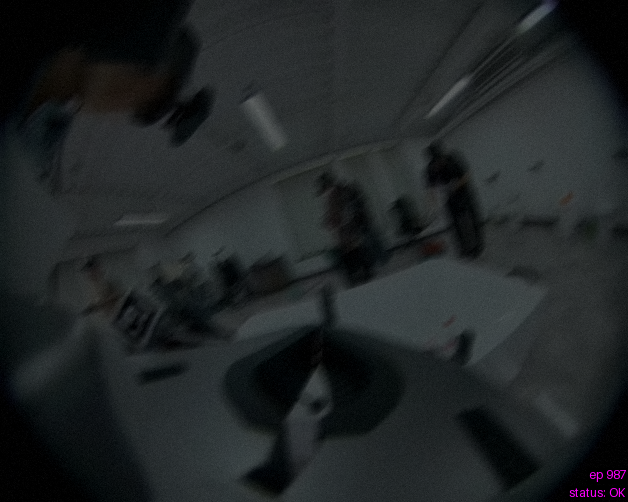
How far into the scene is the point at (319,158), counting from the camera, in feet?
10.4
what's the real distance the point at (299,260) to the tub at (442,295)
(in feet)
9.9
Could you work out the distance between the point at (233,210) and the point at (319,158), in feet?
8.2
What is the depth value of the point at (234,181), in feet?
10.1
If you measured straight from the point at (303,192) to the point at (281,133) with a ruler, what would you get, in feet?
4.6
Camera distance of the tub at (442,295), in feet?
2.6
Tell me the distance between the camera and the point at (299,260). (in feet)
11.6
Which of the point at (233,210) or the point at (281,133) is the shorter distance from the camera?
point at (281,133)
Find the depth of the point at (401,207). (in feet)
9.7
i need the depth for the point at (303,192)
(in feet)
11.1
